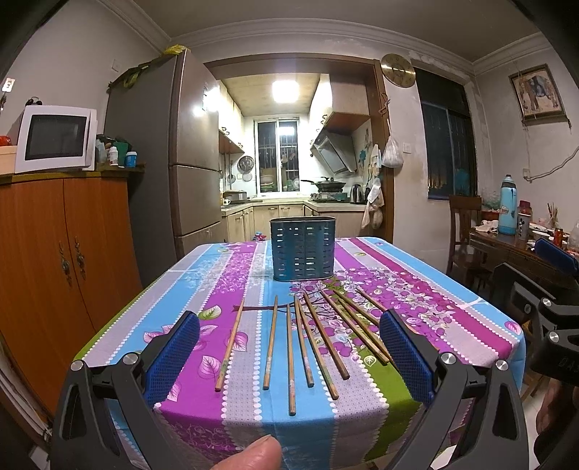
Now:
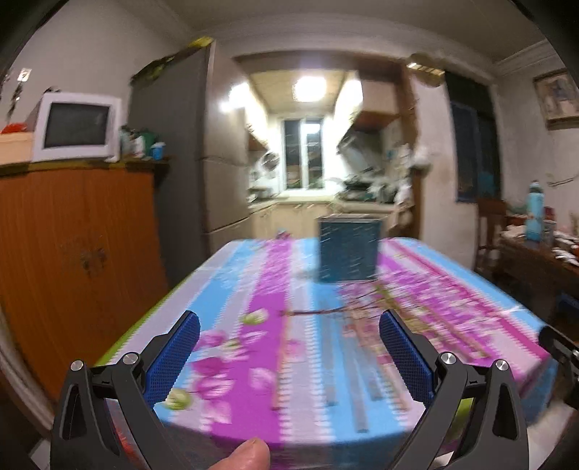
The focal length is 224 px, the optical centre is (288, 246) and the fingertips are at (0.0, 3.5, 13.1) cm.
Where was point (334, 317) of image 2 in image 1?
[283, 312]
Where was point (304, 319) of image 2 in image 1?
[255, 313]
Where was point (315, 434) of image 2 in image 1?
[248, 414]
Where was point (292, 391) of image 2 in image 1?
[233, 376]
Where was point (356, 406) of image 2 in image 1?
[290, 392]
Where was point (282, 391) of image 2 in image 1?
[225, 376]
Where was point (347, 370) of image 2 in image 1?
[289, 360]
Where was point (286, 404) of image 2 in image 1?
[226, 387]
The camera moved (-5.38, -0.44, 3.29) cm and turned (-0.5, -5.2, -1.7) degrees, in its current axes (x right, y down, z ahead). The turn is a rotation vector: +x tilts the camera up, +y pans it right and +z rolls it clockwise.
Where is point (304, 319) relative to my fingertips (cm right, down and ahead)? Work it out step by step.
Match in image 1: (255, 313)
Lens distortion: too large to triangulate
Depth by eye ~ 35.3 cm
Right of the camera ~ 2.6 cm
Down from the camera ~ 12.0 cm
Offset = (right, down, depth) - fingertips = (2.6, 12.0, 35.3) - (0.0, 3.5, 13.1) = (2.6, 8.5, 22.2) cm
If I closed now, would that point be between the fingertips? no
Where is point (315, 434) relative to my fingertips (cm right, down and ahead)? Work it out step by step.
Match in image 1: (248, 414)
Lens distortion: too large to triangulate
Depth by eye ~ 15.0 cm
Right of the camera ~ 2.5 cm
Down from the camera ~ 17.4 cm
Offset = (right, down, depth) - fingertips = (2.5, 17.4, 15.0) - (0.0, 3.5, 13.1) = (2.5, 13.9, 1.9) cm
If I closed now, would that point be between the fingertips? no
